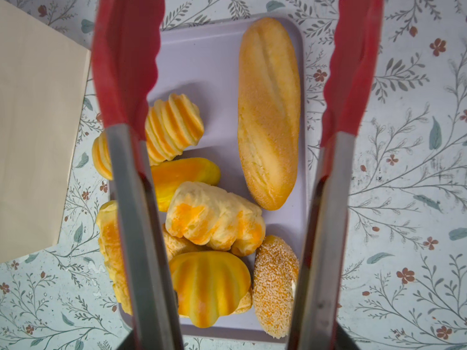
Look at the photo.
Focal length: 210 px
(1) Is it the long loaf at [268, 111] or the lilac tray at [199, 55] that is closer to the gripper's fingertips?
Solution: The long loaf.
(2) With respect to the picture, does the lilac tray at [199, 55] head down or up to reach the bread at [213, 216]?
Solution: Down.
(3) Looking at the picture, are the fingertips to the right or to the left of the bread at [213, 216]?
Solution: Right.
